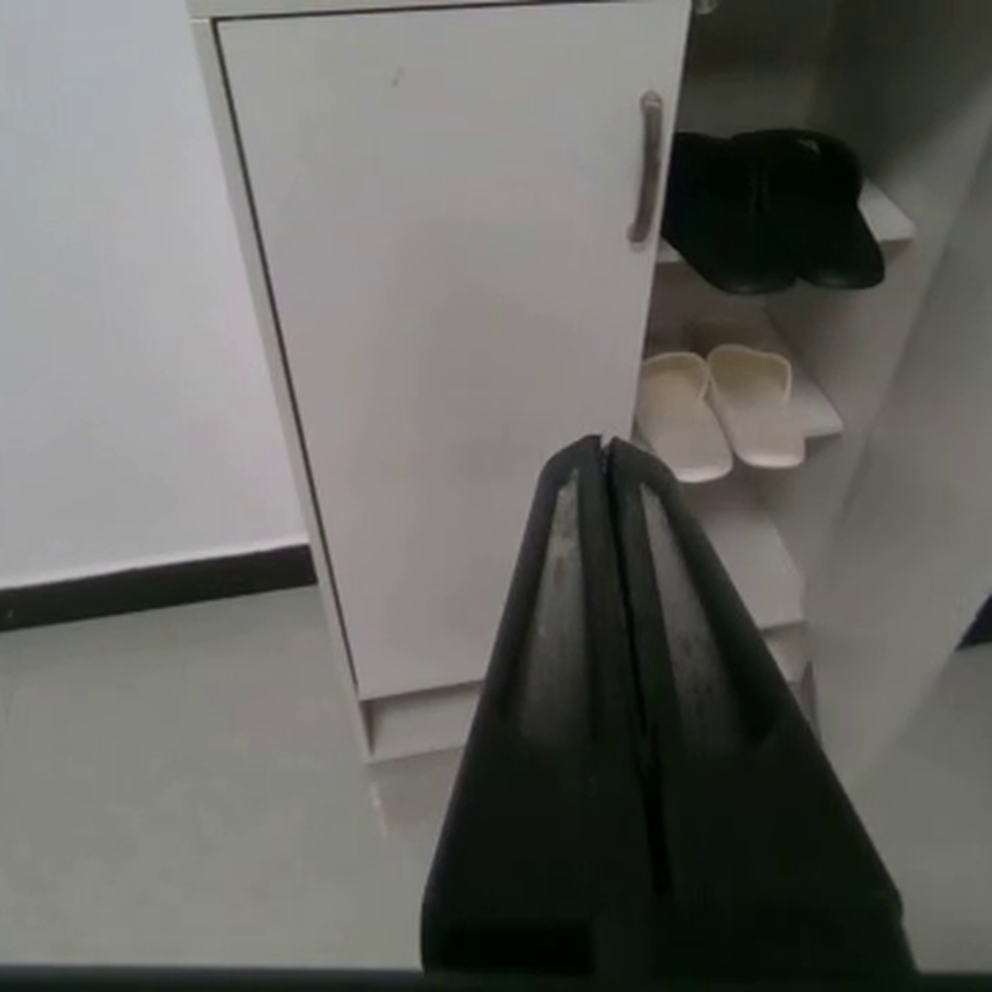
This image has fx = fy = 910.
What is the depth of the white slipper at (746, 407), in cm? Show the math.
True size ≈ 7.8 cm
Edges: (718, 413), (786, 400)
Size in pixels = √((786 - 718)² + (413 - 400)²) = 69 px
Distance = focal length × true size / size in pixels = 910 × 7.8 / 69 = 102.9 cm
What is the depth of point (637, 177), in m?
0.618
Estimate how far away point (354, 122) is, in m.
0.538
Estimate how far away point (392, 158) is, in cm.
56.2
